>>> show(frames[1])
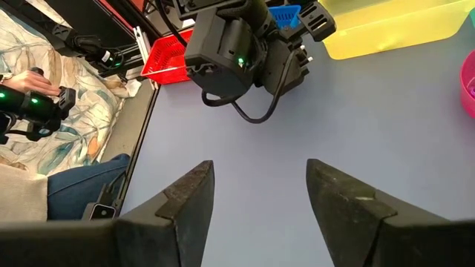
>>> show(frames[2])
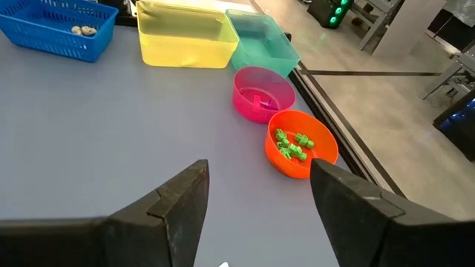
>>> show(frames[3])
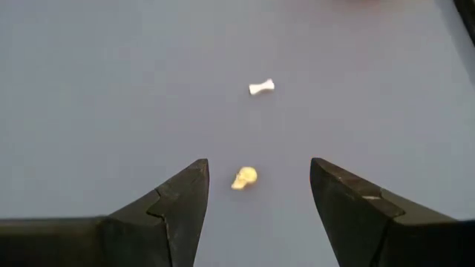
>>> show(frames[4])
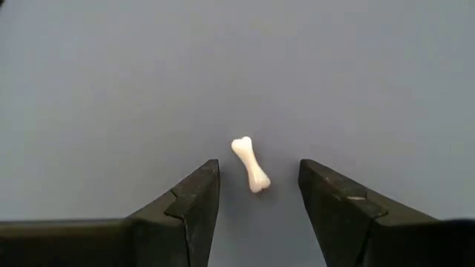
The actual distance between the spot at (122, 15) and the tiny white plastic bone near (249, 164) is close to 11.0 cm.
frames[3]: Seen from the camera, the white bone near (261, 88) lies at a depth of 23.4 cm.
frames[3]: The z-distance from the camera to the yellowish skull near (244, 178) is 20.8 cm.
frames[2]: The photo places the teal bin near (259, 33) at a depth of 62.1 cm.
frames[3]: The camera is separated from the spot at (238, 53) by 24.1 cm.
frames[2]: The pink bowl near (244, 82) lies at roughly 47.1 cm from the camera.
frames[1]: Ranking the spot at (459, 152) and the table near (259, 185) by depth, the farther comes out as the table near (259, 185).
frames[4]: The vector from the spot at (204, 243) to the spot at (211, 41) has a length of 9.8 cm.
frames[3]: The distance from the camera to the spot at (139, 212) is 6.2 cm.
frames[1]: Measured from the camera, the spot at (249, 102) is 44.7 cm away.
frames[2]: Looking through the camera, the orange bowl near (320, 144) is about 41.2 cm away.
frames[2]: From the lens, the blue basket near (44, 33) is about 37.1 cm away.
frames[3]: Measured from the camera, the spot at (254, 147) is 22.5 cm away.
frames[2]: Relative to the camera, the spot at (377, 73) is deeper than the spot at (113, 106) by 235.5 cm.
